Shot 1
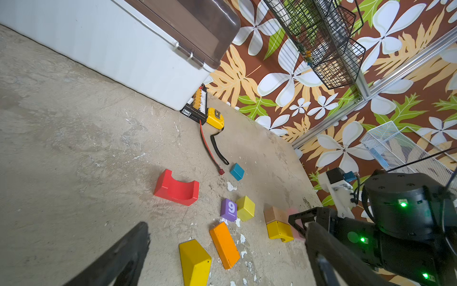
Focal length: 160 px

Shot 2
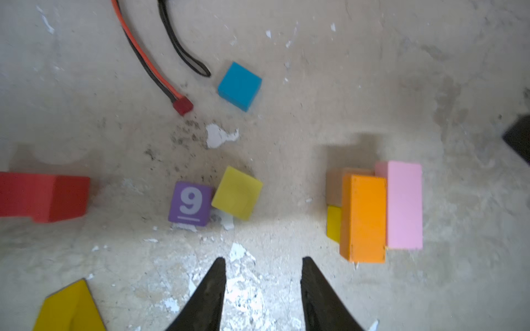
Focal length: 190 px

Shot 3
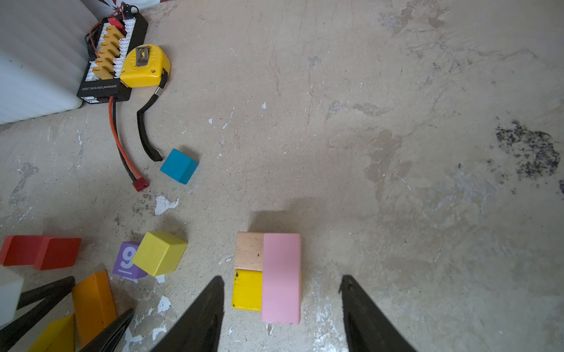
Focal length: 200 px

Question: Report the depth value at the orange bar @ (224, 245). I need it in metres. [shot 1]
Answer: 0.256m

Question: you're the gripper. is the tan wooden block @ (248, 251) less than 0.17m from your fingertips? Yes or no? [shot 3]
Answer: yes

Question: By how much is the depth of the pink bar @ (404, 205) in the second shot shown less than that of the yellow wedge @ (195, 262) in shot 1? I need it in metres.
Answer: 0.061m

